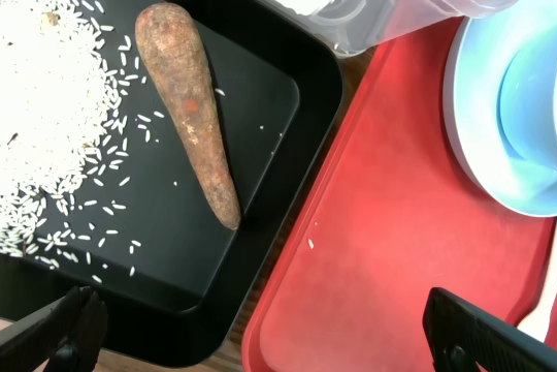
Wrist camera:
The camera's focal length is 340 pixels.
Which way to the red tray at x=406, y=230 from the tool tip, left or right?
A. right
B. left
A
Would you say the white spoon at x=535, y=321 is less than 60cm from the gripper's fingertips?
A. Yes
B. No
A
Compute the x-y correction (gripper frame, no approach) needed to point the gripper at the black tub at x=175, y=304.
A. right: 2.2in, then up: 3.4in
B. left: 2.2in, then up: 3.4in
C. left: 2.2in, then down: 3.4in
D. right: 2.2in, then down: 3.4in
C
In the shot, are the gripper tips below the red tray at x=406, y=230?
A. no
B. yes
B
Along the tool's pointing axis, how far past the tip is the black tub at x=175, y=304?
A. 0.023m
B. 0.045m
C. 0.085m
C
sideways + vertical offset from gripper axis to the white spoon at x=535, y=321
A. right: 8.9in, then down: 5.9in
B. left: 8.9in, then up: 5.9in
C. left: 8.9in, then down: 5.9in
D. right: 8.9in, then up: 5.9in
A
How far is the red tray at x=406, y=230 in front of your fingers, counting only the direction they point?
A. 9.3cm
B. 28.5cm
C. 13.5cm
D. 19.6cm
C
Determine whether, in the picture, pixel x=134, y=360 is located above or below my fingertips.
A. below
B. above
A
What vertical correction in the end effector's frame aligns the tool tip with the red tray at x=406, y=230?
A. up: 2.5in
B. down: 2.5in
B
